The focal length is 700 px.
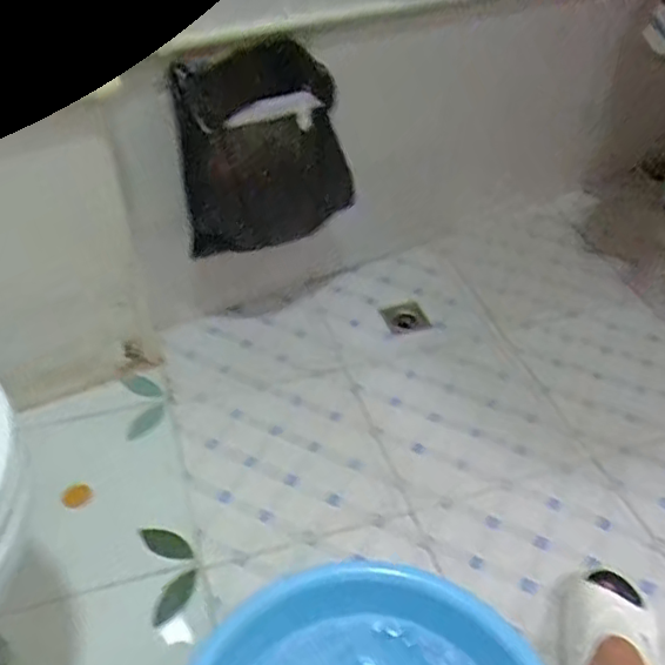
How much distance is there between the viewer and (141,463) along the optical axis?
40.26 inches

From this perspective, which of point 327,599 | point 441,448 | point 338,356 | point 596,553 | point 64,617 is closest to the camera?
point 327,599

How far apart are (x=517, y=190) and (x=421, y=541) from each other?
93.3cm

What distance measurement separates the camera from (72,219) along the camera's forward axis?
1.00 meters

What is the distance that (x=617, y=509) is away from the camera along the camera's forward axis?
989 mm

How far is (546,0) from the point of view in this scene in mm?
1311

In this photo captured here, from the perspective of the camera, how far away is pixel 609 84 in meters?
1.26

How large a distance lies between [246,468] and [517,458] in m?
0.40

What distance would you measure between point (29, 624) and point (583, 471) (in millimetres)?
774

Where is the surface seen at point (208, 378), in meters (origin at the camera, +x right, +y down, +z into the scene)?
(-0.207, 0.077, 1.161)

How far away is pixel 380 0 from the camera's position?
136.7 centimetres

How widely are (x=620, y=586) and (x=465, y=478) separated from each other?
0.24 m

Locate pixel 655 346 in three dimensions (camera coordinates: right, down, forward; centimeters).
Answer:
(57.4, 2.4, 123.8)

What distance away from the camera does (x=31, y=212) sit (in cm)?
97.7

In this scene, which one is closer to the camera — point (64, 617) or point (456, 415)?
point (64, 617)

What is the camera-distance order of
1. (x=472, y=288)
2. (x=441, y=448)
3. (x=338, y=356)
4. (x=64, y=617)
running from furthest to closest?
(x=472, y=288), (x=338, y=356), (x=441, y=448), (x=64, y=617)

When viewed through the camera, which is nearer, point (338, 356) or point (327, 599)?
point (327, 599)

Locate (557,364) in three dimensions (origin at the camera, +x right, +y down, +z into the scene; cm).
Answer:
(39.0, 5.6, 120.5)

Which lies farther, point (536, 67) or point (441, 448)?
point (536, 67)

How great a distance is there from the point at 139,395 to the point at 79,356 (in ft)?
0.36

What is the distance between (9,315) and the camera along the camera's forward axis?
101.4 cm

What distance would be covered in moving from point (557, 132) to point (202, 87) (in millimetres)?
840

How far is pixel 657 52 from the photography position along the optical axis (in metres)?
1.08
